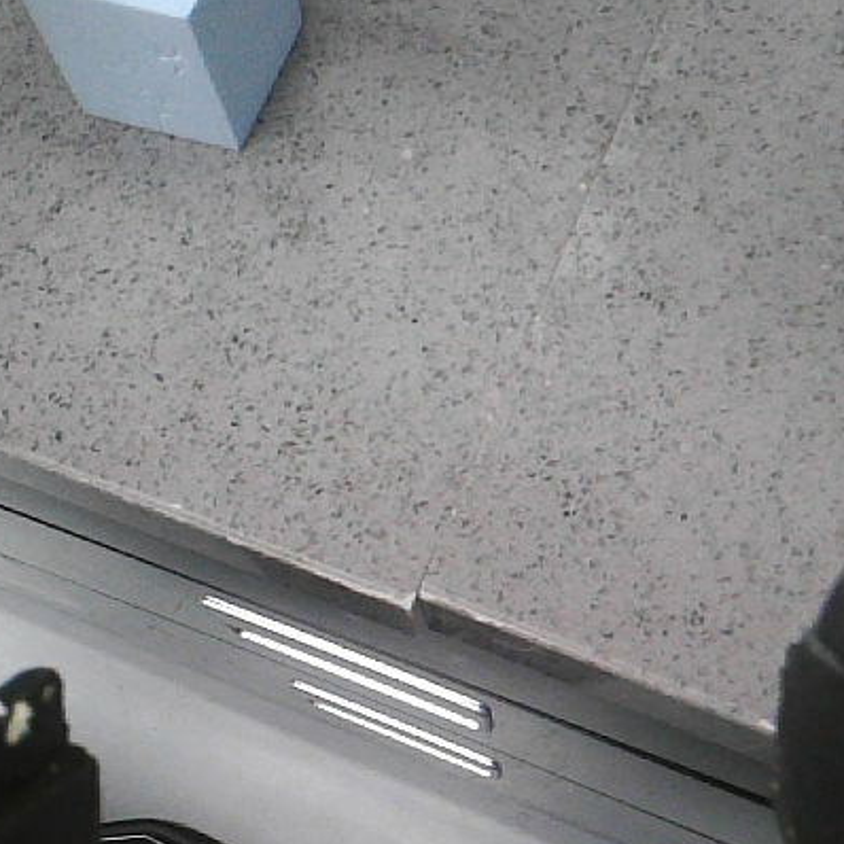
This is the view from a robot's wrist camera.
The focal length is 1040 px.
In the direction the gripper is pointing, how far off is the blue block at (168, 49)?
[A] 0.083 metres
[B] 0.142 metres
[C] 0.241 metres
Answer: C
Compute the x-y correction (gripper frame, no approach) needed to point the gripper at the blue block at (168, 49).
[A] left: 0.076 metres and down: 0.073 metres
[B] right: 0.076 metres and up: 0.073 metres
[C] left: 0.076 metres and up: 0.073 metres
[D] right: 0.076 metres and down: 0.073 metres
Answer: C
